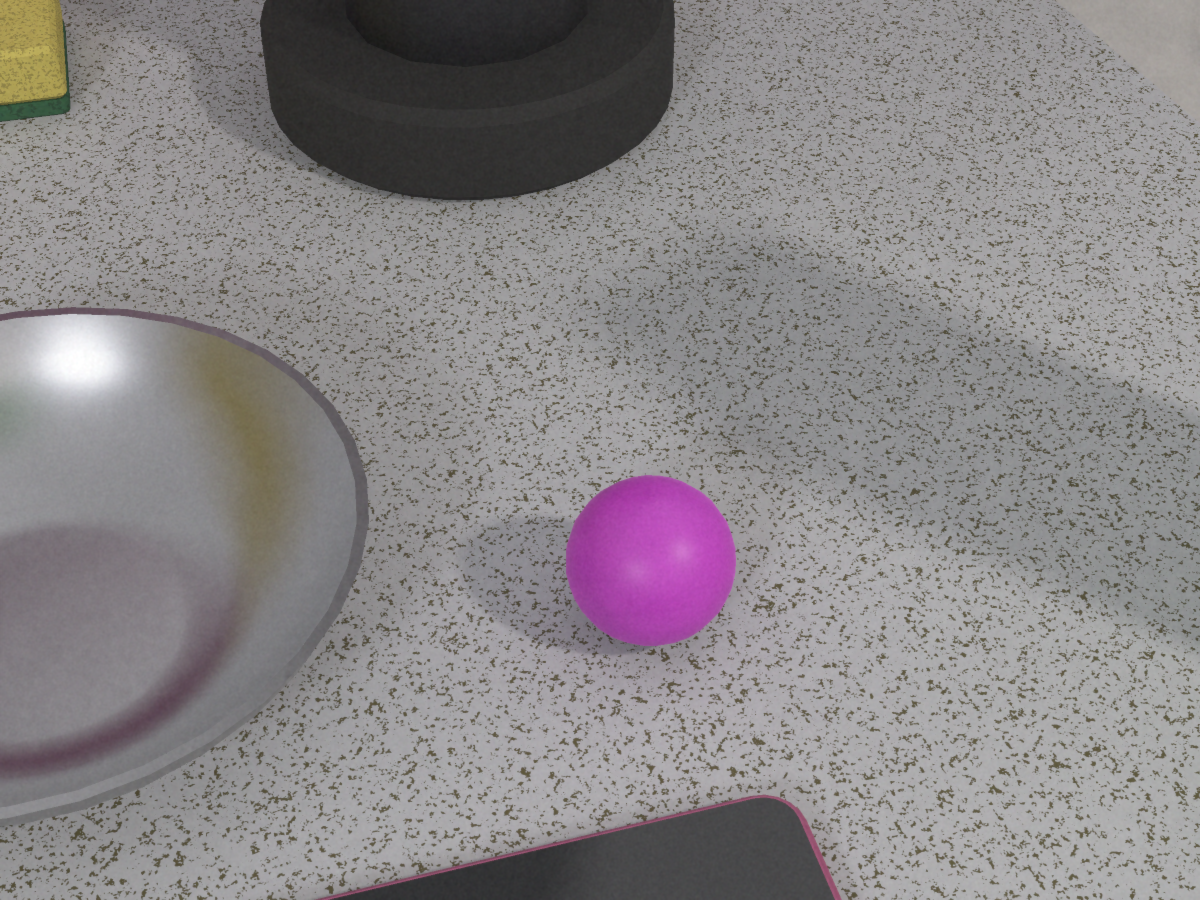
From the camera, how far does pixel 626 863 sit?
42.3cm

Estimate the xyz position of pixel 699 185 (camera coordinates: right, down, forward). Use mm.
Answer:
(33, -88, 628)

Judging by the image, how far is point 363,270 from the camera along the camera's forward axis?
23.39 inches

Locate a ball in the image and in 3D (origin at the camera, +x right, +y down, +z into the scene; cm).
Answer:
(650, 560), at (1.2, 2.6, 45.2)

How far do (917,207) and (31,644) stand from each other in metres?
0.314

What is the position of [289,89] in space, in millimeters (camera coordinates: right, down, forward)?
(-102, -119, 621)

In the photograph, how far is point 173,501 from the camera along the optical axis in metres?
0.509

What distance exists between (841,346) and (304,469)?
17.2 cm

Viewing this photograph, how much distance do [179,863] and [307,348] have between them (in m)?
0.183

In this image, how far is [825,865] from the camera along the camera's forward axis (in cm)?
42.5

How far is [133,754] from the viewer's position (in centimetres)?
44.5

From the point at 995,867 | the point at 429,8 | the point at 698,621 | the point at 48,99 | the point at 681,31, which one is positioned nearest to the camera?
the point at 995,867

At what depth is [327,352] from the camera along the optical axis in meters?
0.565

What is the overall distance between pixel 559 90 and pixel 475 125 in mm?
31

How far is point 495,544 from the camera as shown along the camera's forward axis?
507 millimetres

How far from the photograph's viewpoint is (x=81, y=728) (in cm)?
45.6

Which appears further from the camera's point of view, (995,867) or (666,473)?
(666,473)

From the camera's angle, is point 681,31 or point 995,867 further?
point 681,31
